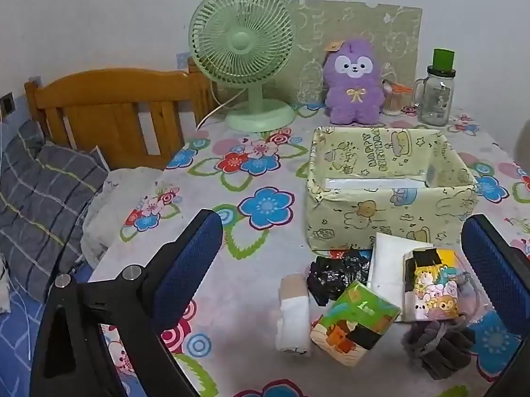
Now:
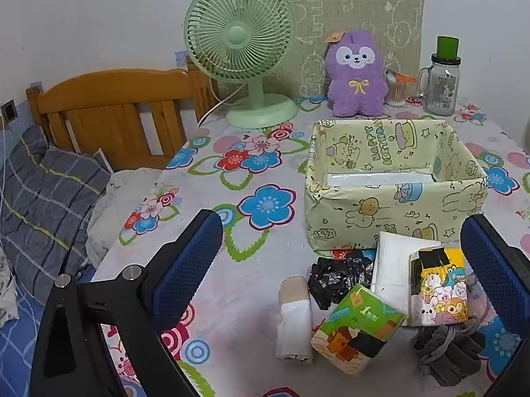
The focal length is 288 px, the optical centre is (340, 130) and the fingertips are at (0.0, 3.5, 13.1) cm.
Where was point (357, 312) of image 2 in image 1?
[355, 306]
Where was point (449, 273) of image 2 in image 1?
[441, 272]
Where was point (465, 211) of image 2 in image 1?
[456, 215]
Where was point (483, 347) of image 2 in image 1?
[473, 343]
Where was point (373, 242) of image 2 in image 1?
[369, 243]
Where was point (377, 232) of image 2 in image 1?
[373, 233]
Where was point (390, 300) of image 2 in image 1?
[386, 296]
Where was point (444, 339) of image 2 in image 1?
[436, 333]
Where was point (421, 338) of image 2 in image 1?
[415, 333]
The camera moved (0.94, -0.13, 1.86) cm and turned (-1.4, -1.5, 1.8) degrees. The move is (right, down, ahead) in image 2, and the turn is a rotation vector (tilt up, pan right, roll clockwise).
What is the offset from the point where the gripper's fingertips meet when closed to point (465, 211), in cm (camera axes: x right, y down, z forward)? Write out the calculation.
Match in image 1: (456, 215)
Lens distortion: too large to triangulate
Depth by eye: about 29.4 cm
Right of the camera: about 14.1 cm
Down from the camera: about 9.2 cm
Offset = (right, down, depth) - fingertips = (14.1, 9.2, 29.4) - (0.0, 3.5, 13.1) = (14.1, 5.7, 16.3) cm
Would the fingertips close on that exact spot? no
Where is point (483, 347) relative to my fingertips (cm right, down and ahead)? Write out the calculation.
Match in image 1: (473, 343)
Lens distortion: too large to triangulate
Depth by eye: about 16.8 cm
Right of the camera: about 12.1 cm
Down from the camera: about 18.4 cm
Offset = (right, down, depth) - fingertips = (12.1, 18.4, 16.8) - (0.0, 3.5, 13.1) = (12.1, 14.9, 3.7) cm
Would the fingertips close on that exact spot? no
